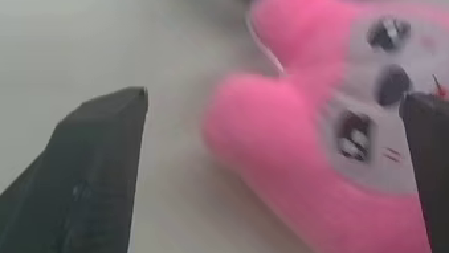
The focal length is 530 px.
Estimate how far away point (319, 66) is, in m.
0.177
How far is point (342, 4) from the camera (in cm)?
19.0
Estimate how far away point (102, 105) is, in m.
0.086
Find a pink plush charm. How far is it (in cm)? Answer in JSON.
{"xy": [313, 134], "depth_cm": 16.5}
